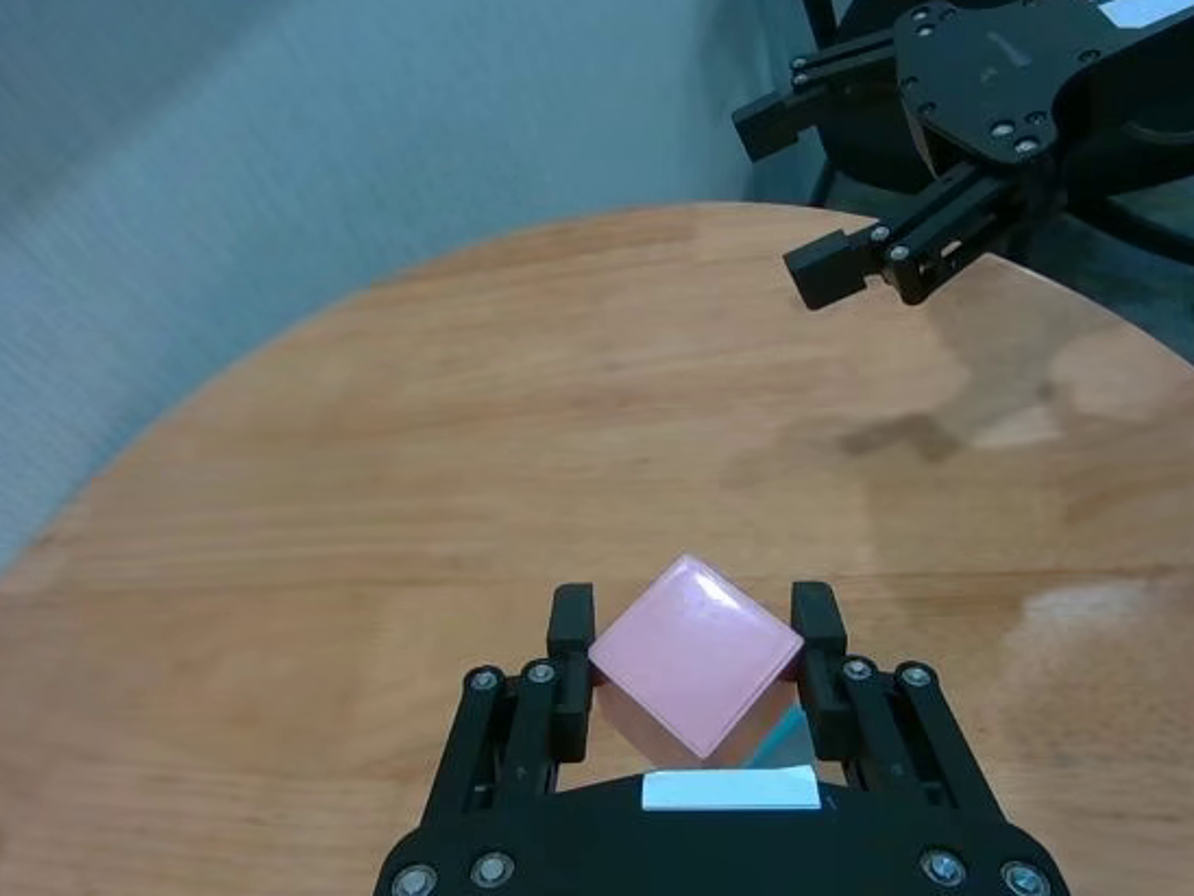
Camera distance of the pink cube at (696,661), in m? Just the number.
0.157
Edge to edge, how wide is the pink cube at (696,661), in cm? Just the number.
3.4
